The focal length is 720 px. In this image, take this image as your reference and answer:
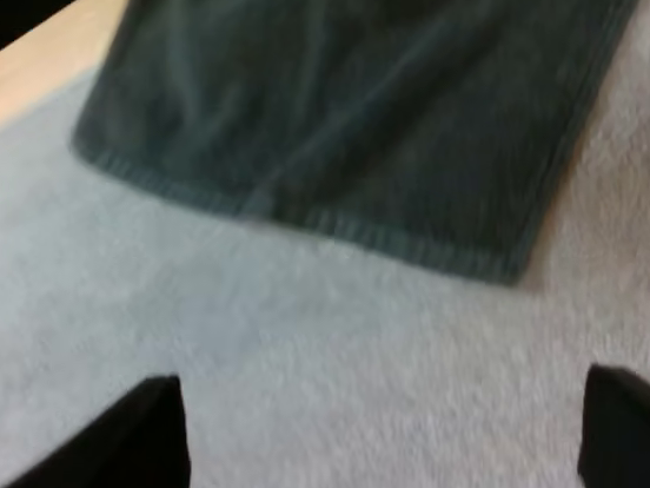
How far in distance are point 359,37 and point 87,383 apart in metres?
0.226

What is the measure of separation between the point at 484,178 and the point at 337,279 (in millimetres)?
80

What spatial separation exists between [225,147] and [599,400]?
0.292 metres

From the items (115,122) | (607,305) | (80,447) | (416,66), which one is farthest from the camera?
(115,122)

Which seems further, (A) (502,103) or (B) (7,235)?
(B) (7,235)

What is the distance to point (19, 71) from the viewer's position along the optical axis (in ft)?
1.525

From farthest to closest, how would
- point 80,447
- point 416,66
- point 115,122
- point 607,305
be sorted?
point 115,122, point 416,66, point 607,305, point 80,447

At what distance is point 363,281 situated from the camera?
323mm

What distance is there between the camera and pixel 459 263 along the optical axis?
0.305 meters

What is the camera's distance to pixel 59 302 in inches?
15.86

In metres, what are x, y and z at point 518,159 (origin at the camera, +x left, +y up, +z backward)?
(-0.082, 0.036, -0.305)

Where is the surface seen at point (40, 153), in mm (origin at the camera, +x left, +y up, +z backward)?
(170, 54, -438)

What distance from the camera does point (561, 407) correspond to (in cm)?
27.4

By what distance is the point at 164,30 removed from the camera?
1.335ft

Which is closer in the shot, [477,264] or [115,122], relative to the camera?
[477,264]

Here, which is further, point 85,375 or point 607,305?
point 85,375

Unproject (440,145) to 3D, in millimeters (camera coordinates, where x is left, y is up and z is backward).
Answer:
(-52, 44, -322)

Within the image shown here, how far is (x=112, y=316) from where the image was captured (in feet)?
1.259

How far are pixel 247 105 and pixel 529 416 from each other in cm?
20.6

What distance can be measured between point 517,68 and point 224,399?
7.93 inches

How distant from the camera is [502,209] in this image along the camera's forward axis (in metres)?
0.303

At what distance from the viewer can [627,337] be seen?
270 millimetres

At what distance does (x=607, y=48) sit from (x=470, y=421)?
0.165 meters
